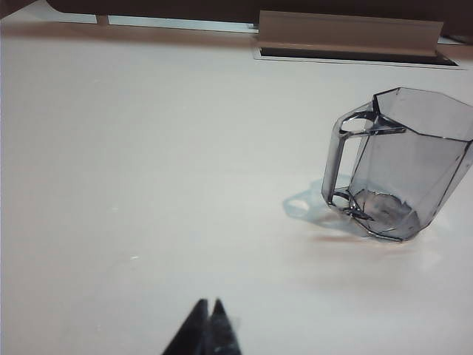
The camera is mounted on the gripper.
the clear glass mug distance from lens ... 22.2 centimetres
